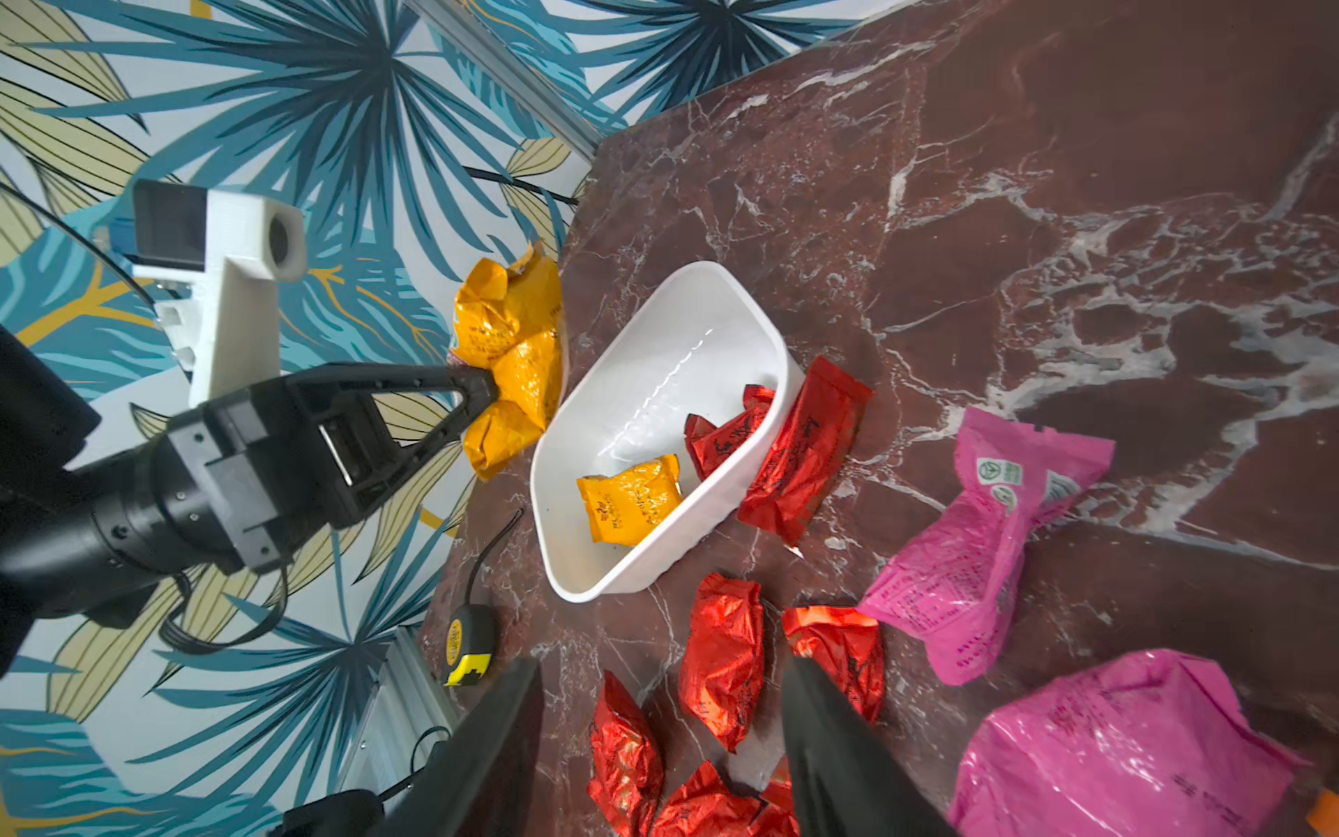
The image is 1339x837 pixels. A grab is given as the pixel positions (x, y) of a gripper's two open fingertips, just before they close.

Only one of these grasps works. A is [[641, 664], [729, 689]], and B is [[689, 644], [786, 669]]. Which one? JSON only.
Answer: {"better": "B", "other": "finger_hits_object"}

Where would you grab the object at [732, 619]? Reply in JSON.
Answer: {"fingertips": [[685, 636], [802, 669]]}

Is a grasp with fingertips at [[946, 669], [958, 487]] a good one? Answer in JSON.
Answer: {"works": false, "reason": "finger_hits_object"}

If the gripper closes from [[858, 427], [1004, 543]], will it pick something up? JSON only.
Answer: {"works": false, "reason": "finger_hits_object"}

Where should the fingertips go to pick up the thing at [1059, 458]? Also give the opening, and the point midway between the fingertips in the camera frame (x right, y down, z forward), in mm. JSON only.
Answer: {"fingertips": [[944, 421], [1054, 601]], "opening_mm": 85, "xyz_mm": [155, 38, 216]}

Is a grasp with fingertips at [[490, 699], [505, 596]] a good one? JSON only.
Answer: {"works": false, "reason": "slips"}

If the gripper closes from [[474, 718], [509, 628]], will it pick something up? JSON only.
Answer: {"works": false, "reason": "slips"}

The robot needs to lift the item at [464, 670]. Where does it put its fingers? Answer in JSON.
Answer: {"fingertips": [[473, 695], [487, 597]]}

